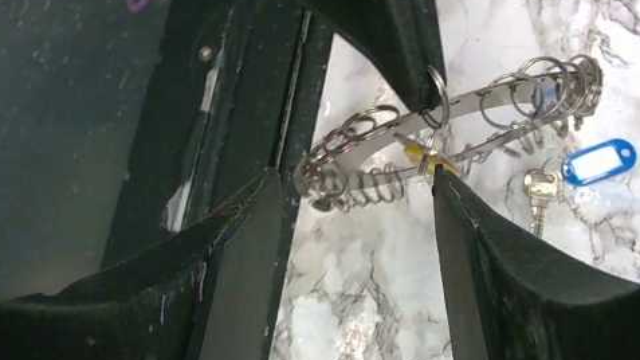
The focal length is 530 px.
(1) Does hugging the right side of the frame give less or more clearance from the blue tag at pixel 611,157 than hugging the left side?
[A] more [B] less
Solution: B
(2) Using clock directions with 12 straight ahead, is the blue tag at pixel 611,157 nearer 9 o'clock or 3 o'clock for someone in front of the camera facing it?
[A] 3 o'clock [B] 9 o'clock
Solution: B
